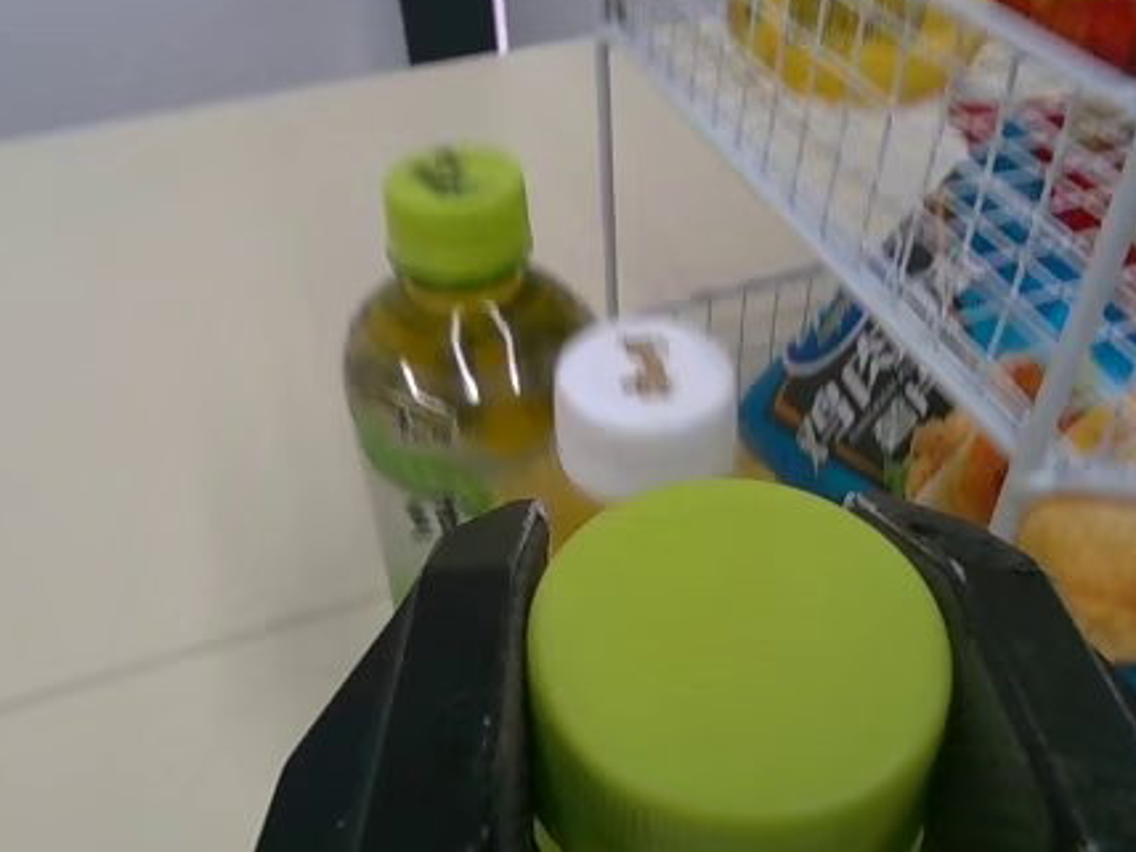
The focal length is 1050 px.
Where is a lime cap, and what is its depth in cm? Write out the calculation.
Pixel: (455, 200)
Opposite edges: (385, 222), (526, 209)
Size in pixels = √((526 − 385)² + (222 − 209)²) = 142 px
Physical size ≈ 2.9 cm
Distance from the camera = focal length × physical size / size in pixels = 1050 × 2.9 / 142 = 21.4 cm
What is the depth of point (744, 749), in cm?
6.7
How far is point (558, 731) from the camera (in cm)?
7.0
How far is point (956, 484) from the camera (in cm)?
25.2
